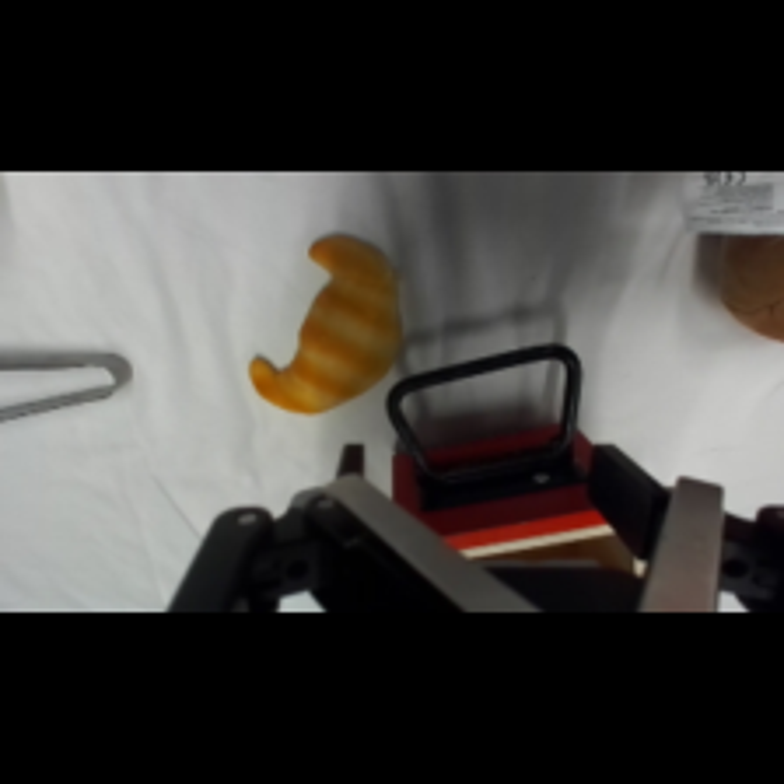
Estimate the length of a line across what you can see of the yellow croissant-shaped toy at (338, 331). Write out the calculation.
Physical size ≈ 10.1 cm
Endpoints: (297, 412), (379, 253)
Size in the image = √((379 - 297)² + (412 - 253)²) = 179 px
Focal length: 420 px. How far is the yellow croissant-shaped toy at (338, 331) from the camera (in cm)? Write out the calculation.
Distance from the camera = focal length · physical size / size in the image = 420 · 10.1 / 179 = 23.7 cm
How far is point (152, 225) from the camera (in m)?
0.226
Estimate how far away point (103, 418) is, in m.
0.270
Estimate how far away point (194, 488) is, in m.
0.292
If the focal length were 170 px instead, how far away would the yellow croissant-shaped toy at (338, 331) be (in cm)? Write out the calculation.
Distance from the camera = focal length · physical size / size in the image = 170 · 10.1 / 179 = 9.6 cm
